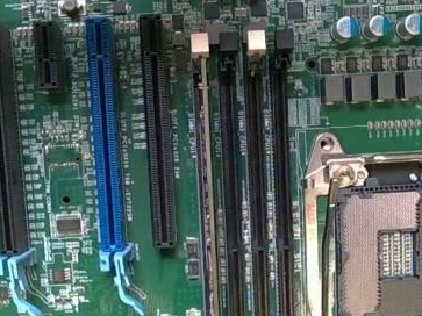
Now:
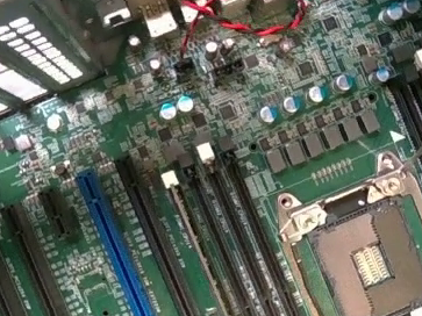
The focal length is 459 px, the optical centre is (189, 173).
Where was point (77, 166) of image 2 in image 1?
[92, 11]
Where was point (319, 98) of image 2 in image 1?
[415, 30]
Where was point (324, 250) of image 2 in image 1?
[350, 216]
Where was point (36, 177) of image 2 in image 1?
[38, 7]
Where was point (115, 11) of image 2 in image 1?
out of view
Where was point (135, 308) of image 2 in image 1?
[104, 206]
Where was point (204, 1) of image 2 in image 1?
out of view
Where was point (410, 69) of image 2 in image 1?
out of view
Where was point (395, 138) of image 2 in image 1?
out of view
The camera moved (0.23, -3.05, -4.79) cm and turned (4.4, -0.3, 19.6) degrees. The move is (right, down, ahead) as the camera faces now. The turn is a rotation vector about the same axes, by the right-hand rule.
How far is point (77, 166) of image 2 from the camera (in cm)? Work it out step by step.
Match in image 1: (92, 11)
Lens distortion: small
Corrected for the turn = (92, 11) rotated by (-4.4, 0.3, -19.6) degrees = (55, 89)
Shift in y = 89 - 166 = -77 px
Pixels from centre = 89 - 173 = -84 px
Depth = (focal length × move down - pixels from centre × move ahead) / shift = (459 × (-3.05) - (-84) × (-4.79)) / (-77) = (-1399.95 - 402.36) / (-77) = -1802.31 / (-77) = 23.4 cm
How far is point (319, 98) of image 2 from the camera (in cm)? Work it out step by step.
Match in image 1: (415, 30)
Lens distortion: small
Corrected for the turn = (415, 30) rotated by (-4.4, 0.3, -19.6) degrees = (358, 1)
Shift in y = 1 - 98 = -97 px
Pixels from centre = 1 - 173 = -172 px
Depth = (focal length × move down - pixels from centre × move ahead) / shift = (459 × (-3.05) - (-172) × (-4.79)) / (-97) = (-1399.95 - 823.88) / (-97) = -2223.83 / (-97) = 22.9 cm
